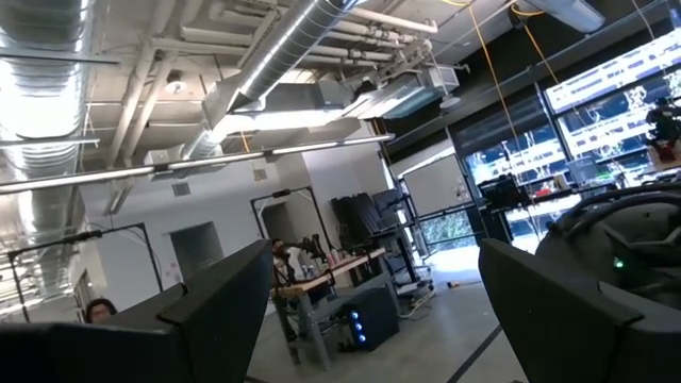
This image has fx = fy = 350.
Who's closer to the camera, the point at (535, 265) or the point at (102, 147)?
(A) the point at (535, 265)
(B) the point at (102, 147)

(A) the point at (535, 265)

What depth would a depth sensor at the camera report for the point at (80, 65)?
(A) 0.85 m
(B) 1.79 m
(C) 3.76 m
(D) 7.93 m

(B) 1.79 m

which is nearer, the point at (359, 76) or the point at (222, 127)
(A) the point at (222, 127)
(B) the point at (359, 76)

(A) the point at (222, 127)

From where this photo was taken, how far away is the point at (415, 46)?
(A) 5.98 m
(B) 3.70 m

(B) 3.70 m

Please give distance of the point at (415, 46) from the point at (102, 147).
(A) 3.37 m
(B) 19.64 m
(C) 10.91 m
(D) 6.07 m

(A) 3.37 m

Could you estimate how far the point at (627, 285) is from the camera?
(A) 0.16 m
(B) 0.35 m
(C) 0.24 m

(C) 0.24 m

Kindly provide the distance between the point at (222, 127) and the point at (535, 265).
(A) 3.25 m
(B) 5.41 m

(A) 3.25 m

